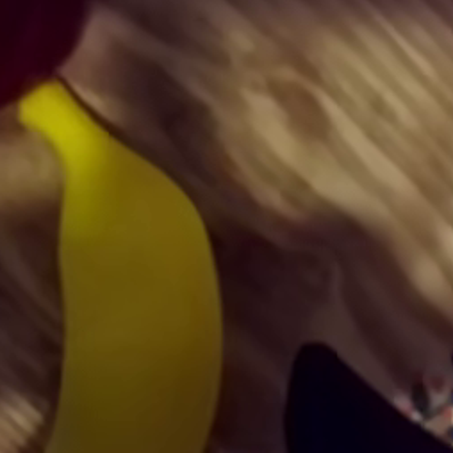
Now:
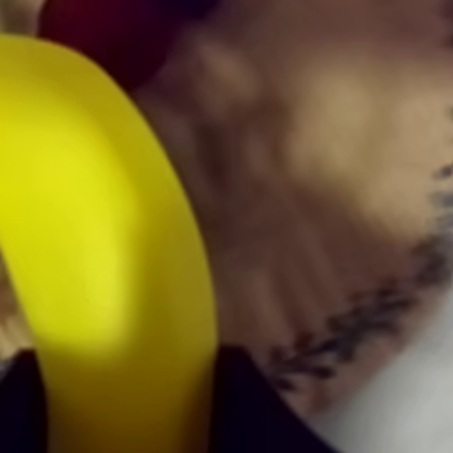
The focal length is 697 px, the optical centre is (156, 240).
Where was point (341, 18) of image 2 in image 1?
out of view
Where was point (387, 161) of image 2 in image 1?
out of view
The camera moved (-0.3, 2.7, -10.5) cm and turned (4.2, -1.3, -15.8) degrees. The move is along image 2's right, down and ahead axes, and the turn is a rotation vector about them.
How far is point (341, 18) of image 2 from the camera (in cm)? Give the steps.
Same point in image 1: out of view, so can't triangulate
Depth by eye ≈ 24.1 cm
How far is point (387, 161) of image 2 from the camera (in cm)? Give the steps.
Same point in image 1: out of view, so can't triangulate
Depth by eye ≈ 24.2 cm
